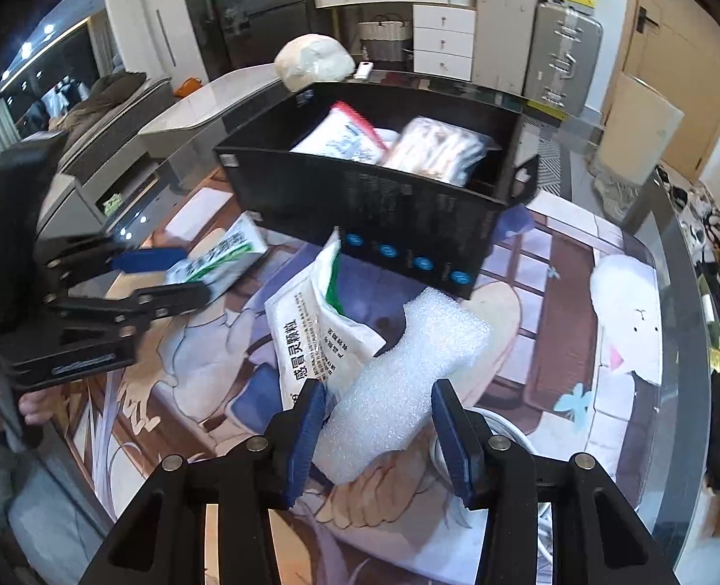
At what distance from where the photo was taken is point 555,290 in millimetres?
156

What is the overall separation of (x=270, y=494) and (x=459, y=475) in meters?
0.05

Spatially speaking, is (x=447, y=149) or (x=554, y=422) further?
(x=447, y=149)

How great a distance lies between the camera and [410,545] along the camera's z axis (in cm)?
9.5

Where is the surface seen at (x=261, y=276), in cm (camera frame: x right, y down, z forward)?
(-6.3, -1.1, 18.5)

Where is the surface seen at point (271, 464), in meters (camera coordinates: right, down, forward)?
(-0.025, 0.046, 0.069)

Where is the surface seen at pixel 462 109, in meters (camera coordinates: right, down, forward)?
(0.067, -0.129, 0.169)

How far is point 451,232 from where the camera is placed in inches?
4.96

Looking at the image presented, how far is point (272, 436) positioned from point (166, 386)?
0.391 feet

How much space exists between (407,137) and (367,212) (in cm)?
7.6

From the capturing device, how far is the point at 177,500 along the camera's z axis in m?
0.05

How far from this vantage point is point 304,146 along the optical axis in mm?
176

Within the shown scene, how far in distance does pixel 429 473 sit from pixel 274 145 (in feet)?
0.76

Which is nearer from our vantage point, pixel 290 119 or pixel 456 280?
pixel 456 280

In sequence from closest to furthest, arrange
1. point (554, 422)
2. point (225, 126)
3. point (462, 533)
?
point (462, 533)
point (554, 422)
point (225, 126)

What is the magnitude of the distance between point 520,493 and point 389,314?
0.12 metres

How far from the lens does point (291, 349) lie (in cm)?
14.1

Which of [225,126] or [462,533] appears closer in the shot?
[462,533]

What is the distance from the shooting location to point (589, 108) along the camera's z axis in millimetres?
1201

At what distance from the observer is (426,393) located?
122 mm

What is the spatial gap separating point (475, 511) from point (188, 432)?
0.15 meters

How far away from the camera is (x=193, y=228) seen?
0.738 ft

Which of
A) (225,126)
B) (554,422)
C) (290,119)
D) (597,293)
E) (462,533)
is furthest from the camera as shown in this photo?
(225,126)
